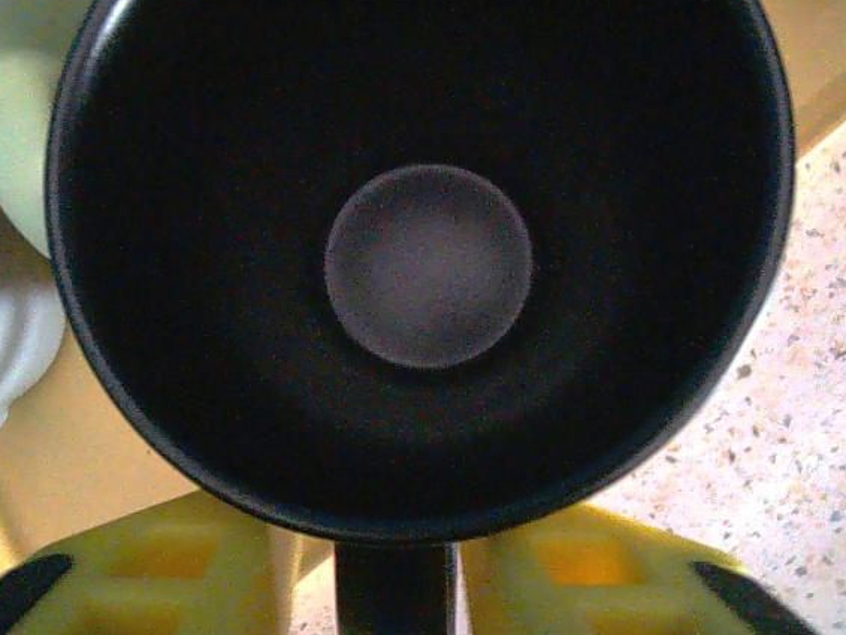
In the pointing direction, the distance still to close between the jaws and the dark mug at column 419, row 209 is 61 mm.
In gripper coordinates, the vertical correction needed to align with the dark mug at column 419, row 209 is 28 mm up.
